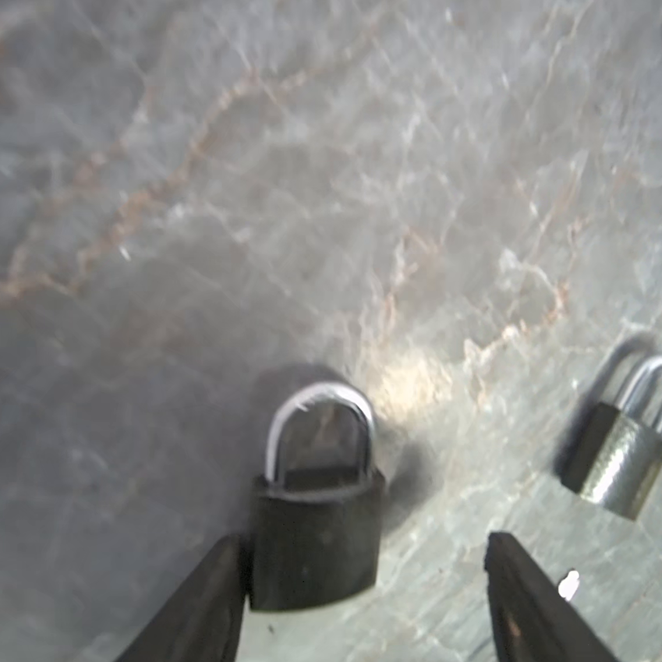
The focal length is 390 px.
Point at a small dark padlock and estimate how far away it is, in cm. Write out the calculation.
Position in the image: (315, 508)
Endpoints: (253, 496), (382, 497)
Apparent size = √((382 - 253)² + (497 - 496)²) = 129 px
True size ≈ 3.1 cm
Depth = focal length · true size / apparent size = 390 · 3.1 / 129 = 9.4 cm
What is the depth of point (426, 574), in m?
0.12
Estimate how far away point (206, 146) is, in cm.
8.0
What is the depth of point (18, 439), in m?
0.08
